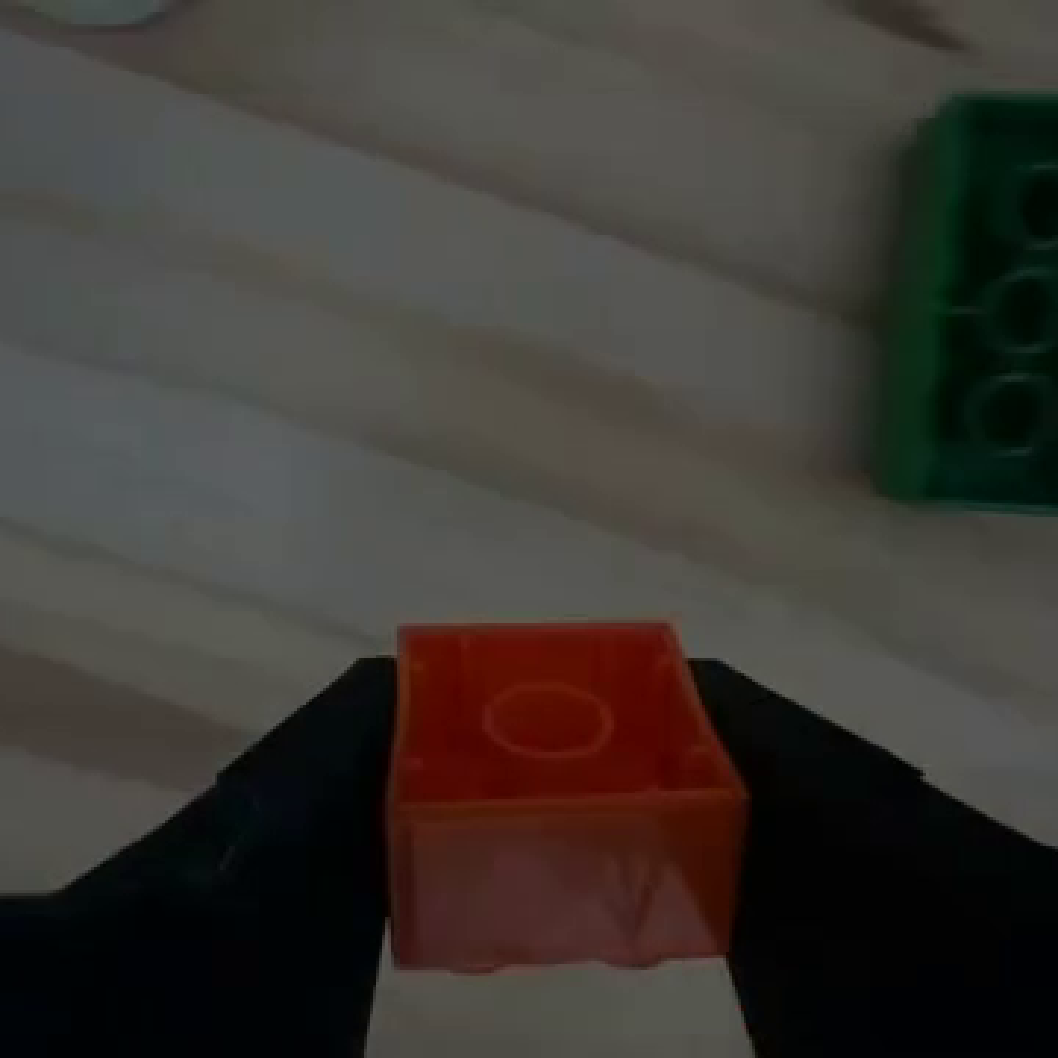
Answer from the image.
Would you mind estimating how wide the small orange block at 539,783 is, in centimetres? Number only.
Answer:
3.1
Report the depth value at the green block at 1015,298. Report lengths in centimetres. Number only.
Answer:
15.1
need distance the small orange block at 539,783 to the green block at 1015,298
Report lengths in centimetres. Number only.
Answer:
12.0
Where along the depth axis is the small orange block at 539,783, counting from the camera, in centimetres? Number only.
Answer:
8.6
